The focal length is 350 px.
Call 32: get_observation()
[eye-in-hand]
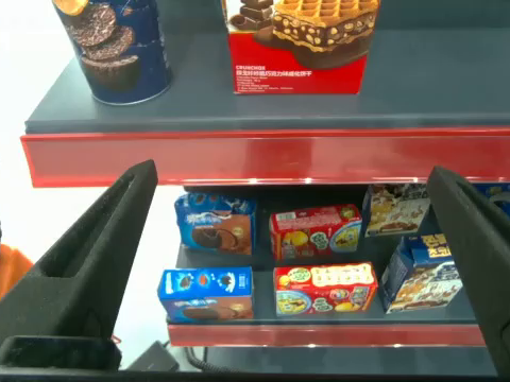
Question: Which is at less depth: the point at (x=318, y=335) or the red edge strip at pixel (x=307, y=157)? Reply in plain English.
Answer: Going with the red edge strip at pixel (x=307, y=157).

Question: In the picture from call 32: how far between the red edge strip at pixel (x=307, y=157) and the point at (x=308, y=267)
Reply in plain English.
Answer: Estimated: 313 mm.

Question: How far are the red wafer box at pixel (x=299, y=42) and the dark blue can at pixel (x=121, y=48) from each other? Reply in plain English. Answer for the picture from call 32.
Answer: I get 124 mm.

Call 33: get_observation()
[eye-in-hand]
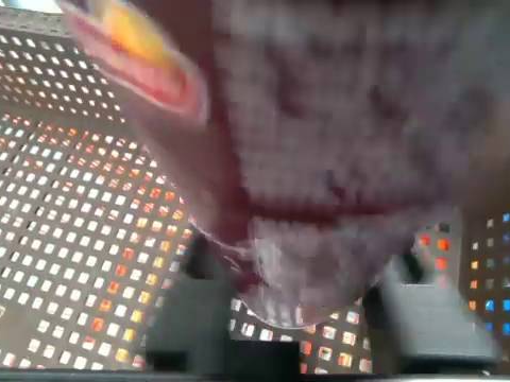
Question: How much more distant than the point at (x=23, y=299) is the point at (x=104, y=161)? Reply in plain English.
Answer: Depth difference is 39 mm.

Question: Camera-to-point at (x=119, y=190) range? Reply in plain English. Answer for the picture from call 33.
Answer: 271 mm or so.

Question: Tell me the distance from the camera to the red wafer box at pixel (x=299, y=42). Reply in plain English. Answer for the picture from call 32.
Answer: It's about 243 mm away.

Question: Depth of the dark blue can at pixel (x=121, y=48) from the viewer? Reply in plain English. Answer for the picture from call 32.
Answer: 246 mm.

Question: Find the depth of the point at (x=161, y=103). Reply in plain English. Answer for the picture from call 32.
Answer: 277 mm from the camera.

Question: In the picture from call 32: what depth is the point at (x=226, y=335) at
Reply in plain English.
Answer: It's 576 mm away.

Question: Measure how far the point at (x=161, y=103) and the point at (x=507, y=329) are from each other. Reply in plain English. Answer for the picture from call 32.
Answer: About 258 mm.

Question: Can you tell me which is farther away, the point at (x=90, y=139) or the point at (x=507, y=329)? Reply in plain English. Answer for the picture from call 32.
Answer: Probably the point at (x=90, y=139).

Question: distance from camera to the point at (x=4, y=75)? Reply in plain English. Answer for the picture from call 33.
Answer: It's 288 mm away.

